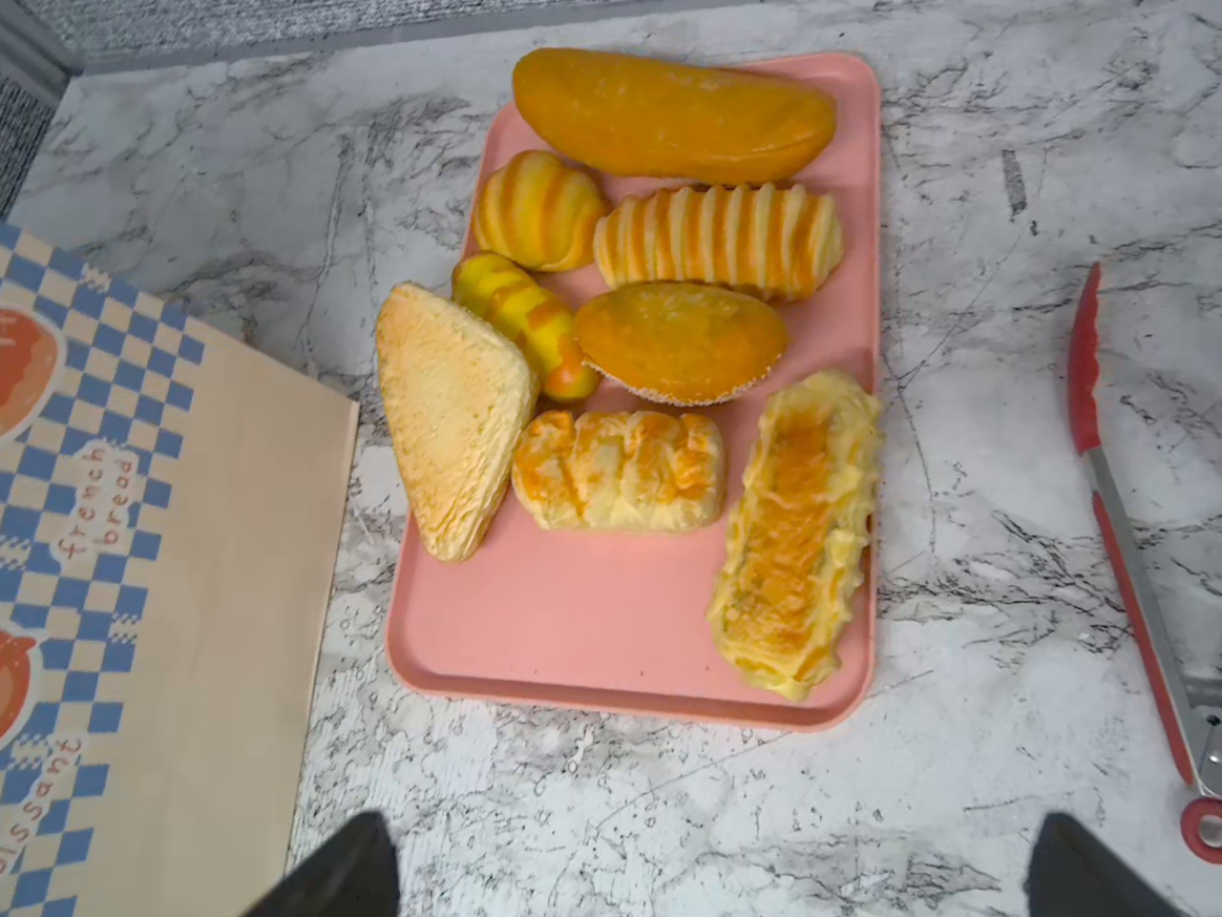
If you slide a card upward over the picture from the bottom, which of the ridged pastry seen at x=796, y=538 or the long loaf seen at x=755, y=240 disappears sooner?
The ridged pastry.
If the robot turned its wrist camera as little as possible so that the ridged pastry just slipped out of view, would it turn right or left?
Left.
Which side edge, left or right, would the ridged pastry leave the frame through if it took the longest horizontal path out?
Left.
